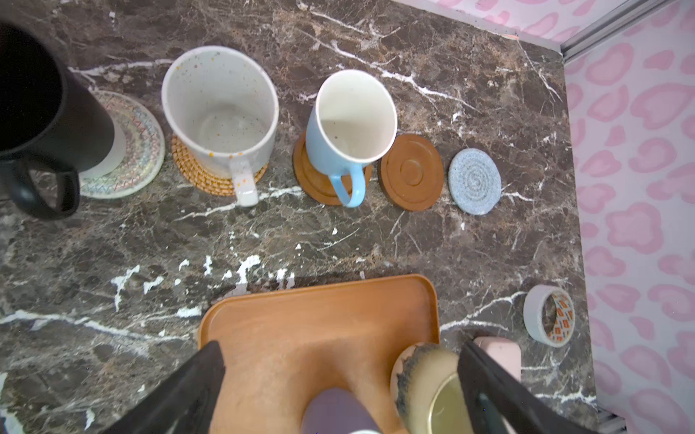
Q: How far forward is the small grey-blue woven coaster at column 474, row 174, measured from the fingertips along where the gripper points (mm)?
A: About 325 mm.
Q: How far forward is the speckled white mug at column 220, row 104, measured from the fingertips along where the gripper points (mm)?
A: About 243 mm.
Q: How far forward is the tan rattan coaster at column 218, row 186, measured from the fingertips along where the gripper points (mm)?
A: About 211 mm.
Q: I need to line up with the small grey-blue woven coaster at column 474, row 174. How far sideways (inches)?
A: Should be 9.0 in right.
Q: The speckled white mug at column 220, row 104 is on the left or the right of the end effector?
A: Left, judging by the image.
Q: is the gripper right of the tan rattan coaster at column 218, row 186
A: Yep
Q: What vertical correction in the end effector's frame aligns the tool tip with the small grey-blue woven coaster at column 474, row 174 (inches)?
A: It's 1.3 in down in the gripper's frame.
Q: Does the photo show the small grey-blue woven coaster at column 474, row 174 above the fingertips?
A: Yep.
